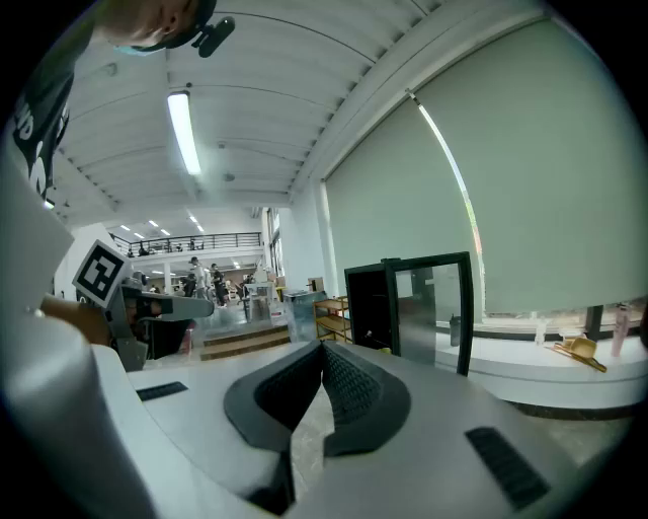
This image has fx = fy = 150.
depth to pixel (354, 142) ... 163.5 centimetres
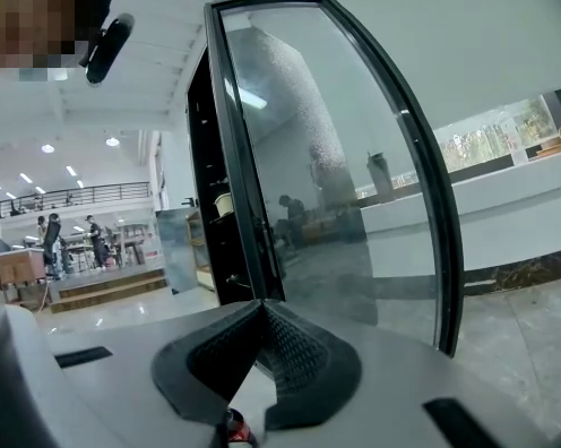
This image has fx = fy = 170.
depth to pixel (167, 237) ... 142.1 centimetres
